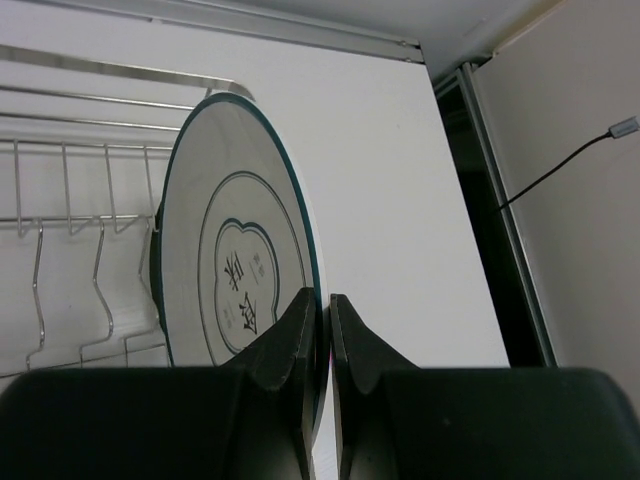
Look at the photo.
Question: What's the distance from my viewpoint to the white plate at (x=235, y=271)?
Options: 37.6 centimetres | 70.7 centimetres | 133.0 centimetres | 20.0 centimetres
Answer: 20.0 centimetres

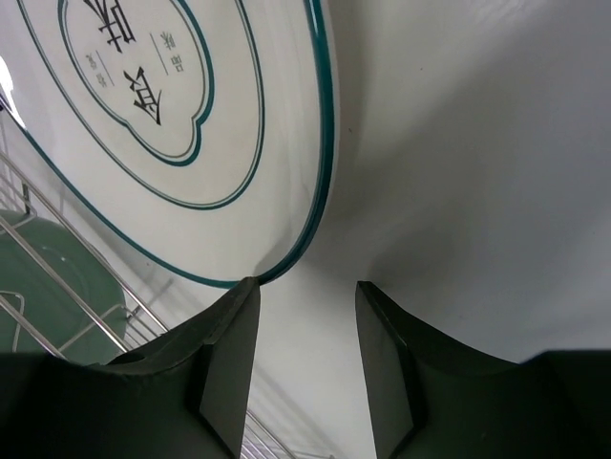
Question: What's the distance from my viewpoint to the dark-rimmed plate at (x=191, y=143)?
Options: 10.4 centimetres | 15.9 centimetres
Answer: 15.9 centimetres

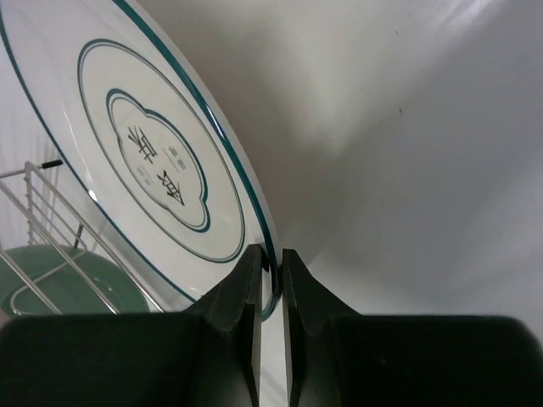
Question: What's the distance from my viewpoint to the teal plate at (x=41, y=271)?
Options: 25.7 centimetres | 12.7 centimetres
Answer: 25.7 centimetres

